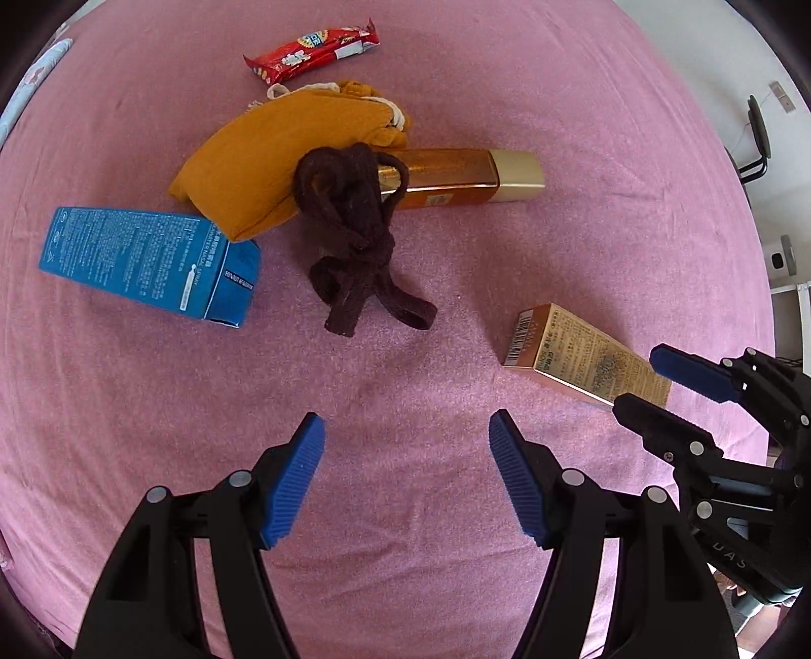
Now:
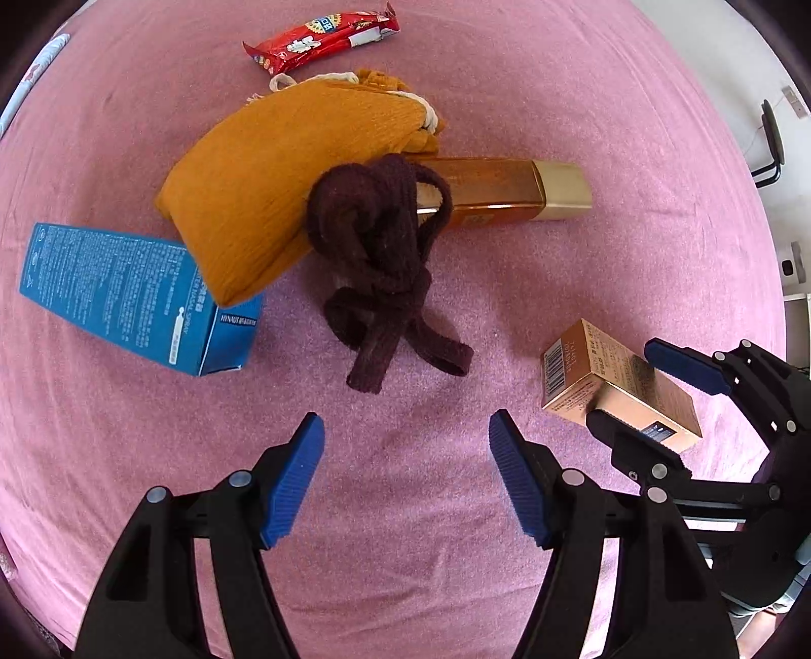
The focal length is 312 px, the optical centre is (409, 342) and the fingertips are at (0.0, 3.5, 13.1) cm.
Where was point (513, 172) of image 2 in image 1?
[470, 159]
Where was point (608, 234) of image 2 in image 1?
[566, 213]
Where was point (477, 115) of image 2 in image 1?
[444, 115]
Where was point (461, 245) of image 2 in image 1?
[427, 222]
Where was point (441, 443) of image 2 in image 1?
[411, 393]
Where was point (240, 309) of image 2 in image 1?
[240, 270]
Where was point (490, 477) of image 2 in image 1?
[460, 429]
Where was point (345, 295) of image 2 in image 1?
[326, 261]
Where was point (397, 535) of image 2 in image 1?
[374, 484]
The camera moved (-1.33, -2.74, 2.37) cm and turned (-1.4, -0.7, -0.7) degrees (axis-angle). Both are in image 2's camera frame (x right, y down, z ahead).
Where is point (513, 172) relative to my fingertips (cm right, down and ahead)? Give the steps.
In image 1: (470, 159)
Lens distortion: too large to triangulate
Depth ≈ 13.9 cm
Right of the camera ≈ 5.4 cm
Down from the camera ≈ -8.8 cm
From the fingertips = (right, down, depth) - fingertips = (5.4, -8.8, 13.9) - (0.0, 3.5, 13.1) = (5.4, -12.3, 0.8) cm
If I closed now, would that point be between the fingertips? no
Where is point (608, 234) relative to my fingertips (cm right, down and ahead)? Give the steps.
In image 1: (566, 213)
Lens distortion: too large to triangulate
Depth ≈ 17.7 cm
Right of the camera ≈ 14.0 cm
Down from the camera ≈ -7.5 cm
From the fingertips = (right, down, depth) - fingertips = (14.0, -7.5, 17.7) - (0.0, 3.5, 13.1) = (14.0, -11.0, 4.6) cm
If I closed now, would that point be between the fingertips? no
